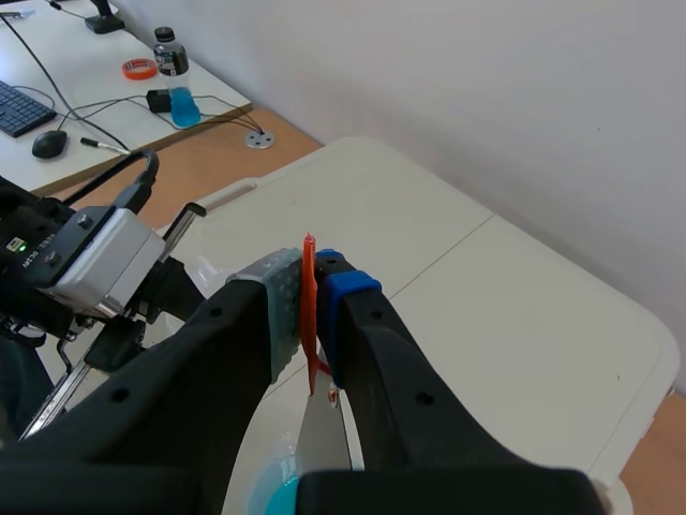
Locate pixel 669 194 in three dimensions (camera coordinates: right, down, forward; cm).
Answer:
(41.3, -7.8, 53.3)

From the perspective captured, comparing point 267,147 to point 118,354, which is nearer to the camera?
point 118,354

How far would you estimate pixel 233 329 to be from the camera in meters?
0.087

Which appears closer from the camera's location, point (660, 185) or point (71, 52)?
point (660, 185)

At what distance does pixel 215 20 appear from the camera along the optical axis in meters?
1.105

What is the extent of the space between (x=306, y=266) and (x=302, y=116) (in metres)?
0.992

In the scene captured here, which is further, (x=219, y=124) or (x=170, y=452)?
(x=219, y=124)

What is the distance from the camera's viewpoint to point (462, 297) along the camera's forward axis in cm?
50.0

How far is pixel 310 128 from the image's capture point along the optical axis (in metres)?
1.044

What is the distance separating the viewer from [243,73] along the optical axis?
113.8 cm

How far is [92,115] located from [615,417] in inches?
48.86

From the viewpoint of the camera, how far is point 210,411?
0.081 meters

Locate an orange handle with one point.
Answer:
[309,311]

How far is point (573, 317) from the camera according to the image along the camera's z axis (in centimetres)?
48.7

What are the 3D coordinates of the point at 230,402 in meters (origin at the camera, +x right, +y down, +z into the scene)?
(-0.025, 0.031, 0.089)

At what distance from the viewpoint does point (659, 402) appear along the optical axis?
0.426m

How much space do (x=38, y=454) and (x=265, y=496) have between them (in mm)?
320

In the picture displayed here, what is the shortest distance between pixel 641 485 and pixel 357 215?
19.09 inches
